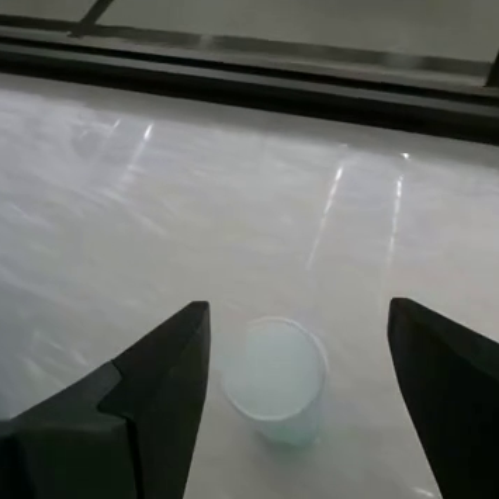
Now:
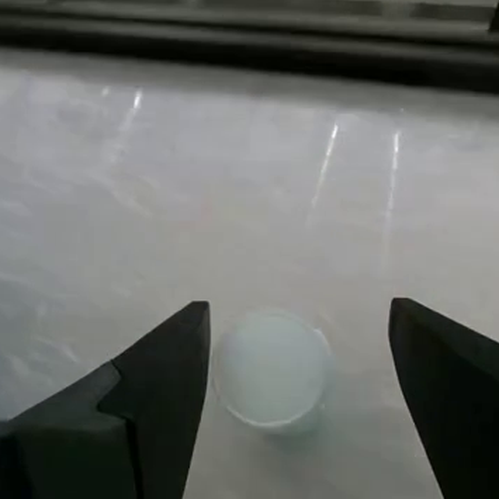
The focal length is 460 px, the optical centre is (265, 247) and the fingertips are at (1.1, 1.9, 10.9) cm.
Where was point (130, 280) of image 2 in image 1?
[139, 289]
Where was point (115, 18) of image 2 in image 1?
[132, 56]
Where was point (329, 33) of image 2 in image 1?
[335, 78]
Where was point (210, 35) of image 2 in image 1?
[221, 74]
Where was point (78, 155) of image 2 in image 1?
[92, 176]
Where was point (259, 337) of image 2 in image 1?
[261, 341]
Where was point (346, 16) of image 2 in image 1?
[351, 63]
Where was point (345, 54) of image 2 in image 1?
[351, 98]
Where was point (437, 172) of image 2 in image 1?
[437, 208]
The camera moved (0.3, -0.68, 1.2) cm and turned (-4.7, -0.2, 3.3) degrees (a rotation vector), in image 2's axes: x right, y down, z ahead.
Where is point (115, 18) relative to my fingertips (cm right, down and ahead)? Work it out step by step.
Same point in image 1: (132, 56)
Lens distortion: small
With the camera's turn undone = (132, 56) rotated by (4.7, 0.2, -3.3) degrees = (116, 19)
Disparity in x = 116 - 115 = 1 px, too small to triangulate
Estimated depth ≈ 24.6 cm
Right of the camera ≈ -8.1 cm
Down from the camera ≈ -12.4 cm
From the fingertips = (right, down, depth) - fingertips = (-8.1, -12.4, 24.6) - (1.1, 1.9, 10.9) = (-9.2, -14.3, 13.7) cm
Would the fingertips close on that exact spot? no
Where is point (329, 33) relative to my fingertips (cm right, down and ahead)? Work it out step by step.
Same point in image 1: (335, 78)
Lens distortion: small
With the camera's turn undone = (335, 78) rotated by (4.7, 0.2, -3.3) degrees = (328, 30)
Disparity in y = 30 - 33 = -3 px, too small to triangulate
Estimated depth ≈ 21.7 cm
Right of the camera = (x - centre x) · depth / focal length = (329 - 265) · 21.7 / 460 = 3.0 cm
Down from the camera = (y - centre y) · depth / focal length = (33 - 247) · 21.7 / 460 = -10.1 cm
From the fingertips = (right, down, depth) - fingertips = (3.0, -10.1, 21.7) - (1.1, 1.9, 10.9) = (1.9, -12.0, 10.8) cm
Would the fingertips close on that exact spot? no
